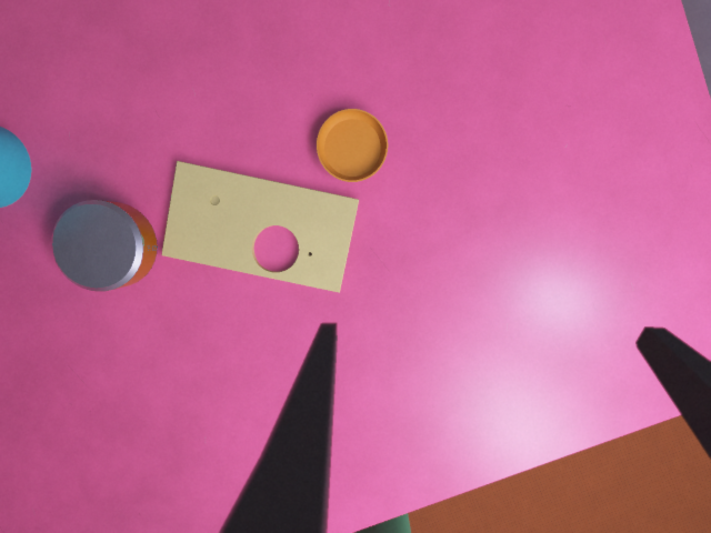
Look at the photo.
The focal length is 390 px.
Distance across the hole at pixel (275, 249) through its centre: 47 mm
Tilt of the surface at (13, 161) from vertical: 3 degrees
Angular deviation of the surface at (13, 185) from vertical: 3 degrees
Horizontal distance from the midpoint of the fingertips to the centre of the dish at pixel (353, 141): 111 mm
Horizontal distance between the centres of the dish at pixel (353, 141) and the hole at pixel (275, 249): 124 mm
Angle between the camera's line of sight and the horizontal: 85 degrees
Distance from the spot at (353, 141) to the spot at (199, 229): 173 mm
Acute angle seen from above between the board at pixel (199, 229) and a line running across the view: 12 degrees
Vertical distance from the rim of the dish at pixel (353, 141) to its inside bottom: 11 mm
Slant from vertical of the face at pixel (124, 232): 89 degrees
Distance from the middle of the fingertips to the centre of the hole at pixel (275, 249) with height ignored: 115 mm
